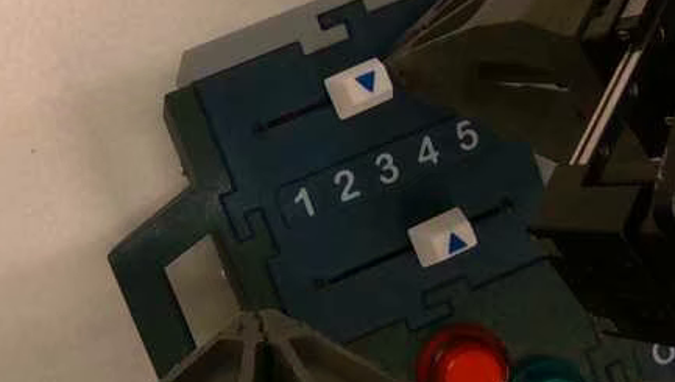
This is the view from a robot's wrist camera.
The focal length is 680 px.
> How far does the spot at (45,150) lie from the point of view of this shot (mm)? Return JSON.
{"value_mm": 282}
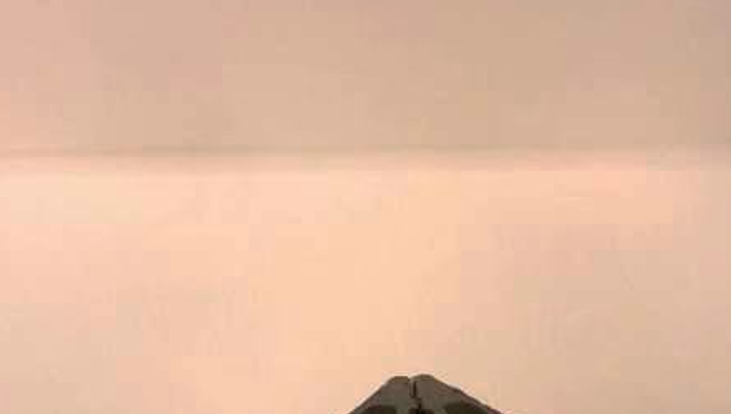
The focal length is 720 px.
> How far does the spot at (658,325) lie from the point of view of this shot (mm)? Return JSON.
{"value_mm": 543}
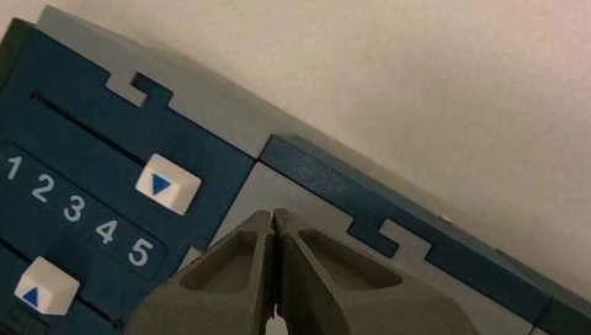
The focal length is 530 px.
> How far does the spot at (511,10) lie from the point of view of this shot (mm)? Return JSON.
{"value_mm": 246}
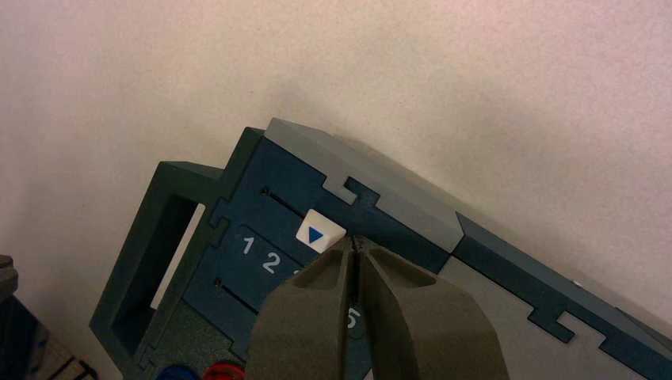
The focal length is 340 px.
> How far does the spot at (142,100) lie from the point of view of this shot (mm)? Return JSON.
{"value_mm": 285}
